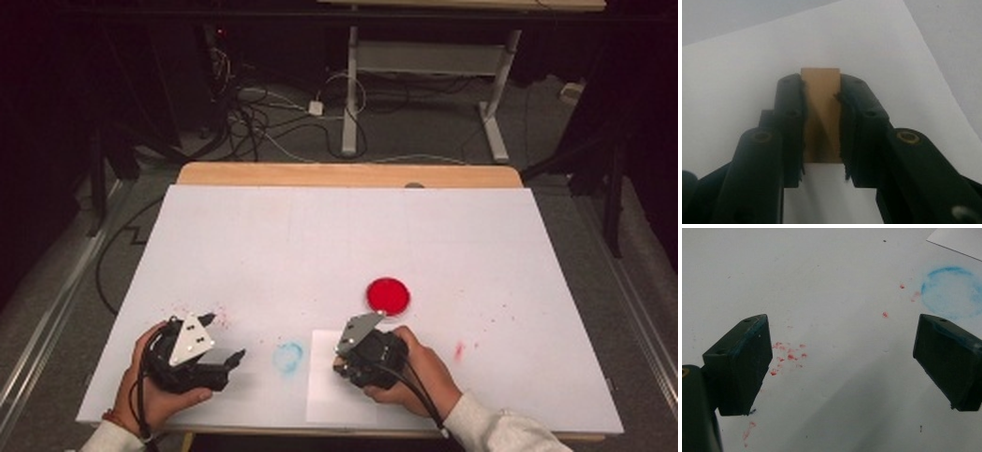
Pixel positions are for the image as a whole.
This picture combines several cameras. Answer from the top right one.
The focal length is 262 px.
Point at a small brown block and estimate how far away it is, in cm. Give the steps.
Location: (820, 117)
Edge pixels: (821, 68), (822, 162)
Apparent size = √((822 - 821)² + (162 - 68)²) = 94 px
True size ≈ 3.4 cm
Depth = focal length · true size / apparent size = 262 · 3.4 / 94 = 9.5 cm
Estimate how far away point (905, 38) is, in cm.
13.0
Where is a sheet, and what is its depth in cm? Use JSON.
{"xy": [724, 95], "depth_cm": 11.8}
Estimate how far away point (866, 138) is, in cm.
7.6
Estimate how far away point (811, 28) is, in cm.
13.0
